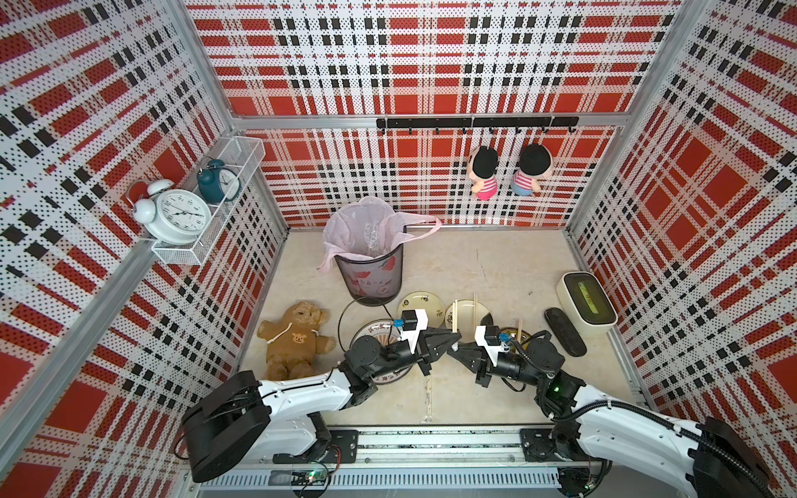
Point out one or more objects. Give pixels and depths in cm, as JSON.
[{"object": "teal alarm clock", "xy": [217, 183], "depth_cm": 72.4}, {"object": "doll with pink dress", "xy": [482, 164], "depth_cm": 97.1}, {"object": "brown teddy bear", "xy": [295, 339], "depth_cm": 85.2}, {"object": "white alarm clock", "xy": [169, 216], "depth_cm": 62.3}, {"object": "aluminium base rail", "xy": [392, 462], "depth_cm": 74.2}, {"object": "pink plastic bin liner", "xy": [363, 228], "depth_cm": 97.7}]
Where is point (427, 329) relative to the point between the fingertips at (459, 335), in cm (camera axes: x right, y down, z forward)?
-6.9, -1.3, -0.4
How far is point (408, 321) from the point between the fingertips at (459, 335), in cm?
14.3
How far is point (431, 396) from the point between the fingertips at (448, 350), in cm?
20.8
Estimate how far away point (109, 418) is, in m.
0.56
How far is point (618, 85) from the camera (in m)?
0.86
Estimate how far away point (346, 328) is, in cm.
96.7
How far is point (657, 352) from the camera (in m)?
0.85
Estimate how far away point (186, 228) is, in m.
0.64
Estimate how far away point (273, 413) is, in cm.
45.2
